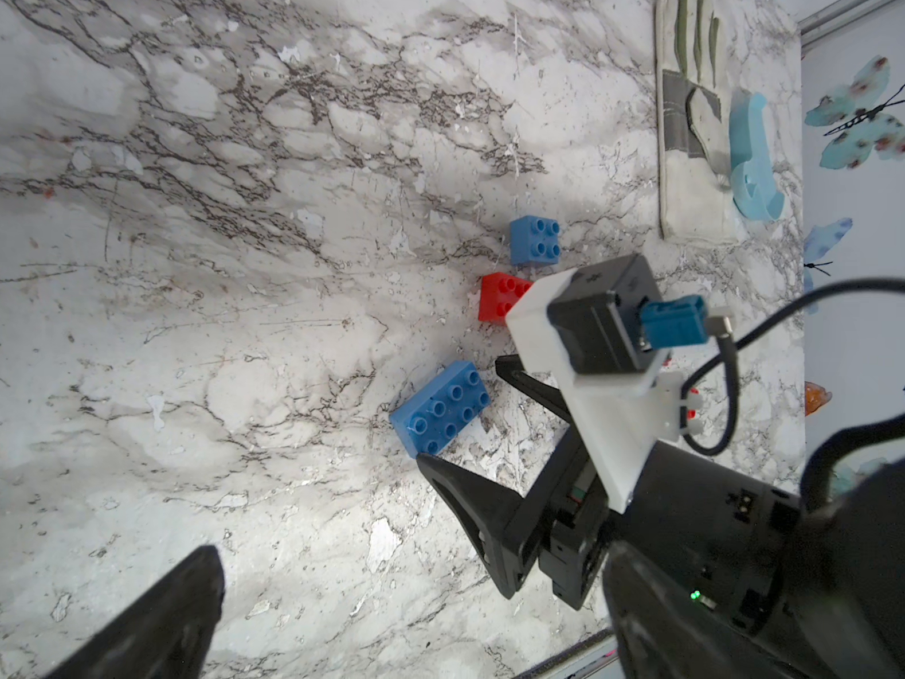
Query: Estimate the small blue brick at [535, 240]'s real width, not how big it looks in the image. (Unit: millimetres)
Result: approx. 38 millimetres
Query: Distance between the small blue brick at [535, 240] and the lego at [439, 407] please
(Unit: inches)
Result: approx. 5.6 inches
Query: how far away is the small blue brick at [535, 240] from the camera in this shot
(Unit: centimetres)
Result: approx. 28.7 centimetres
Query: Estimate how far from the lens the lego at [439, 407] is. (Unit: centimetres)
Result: approx. 23.4 centimetres
